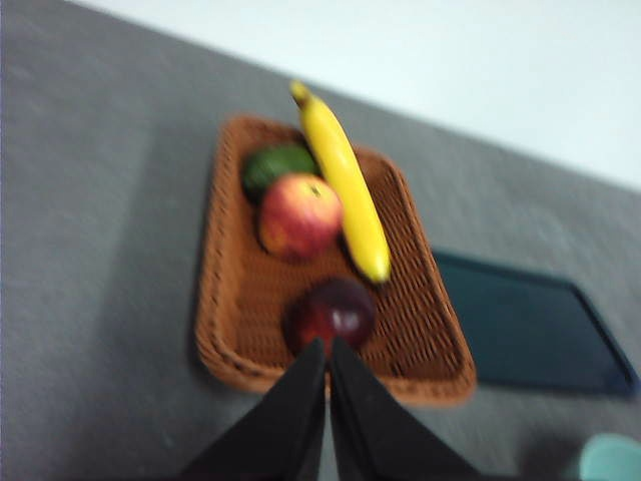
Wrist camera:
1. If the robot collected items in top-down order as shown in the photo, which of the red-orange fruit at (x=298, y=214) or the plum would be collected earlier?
the red-orange fruit
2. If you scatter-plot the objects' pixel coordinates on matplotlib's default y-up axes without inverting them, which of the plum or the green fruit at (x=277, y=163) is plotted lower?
the green fruit
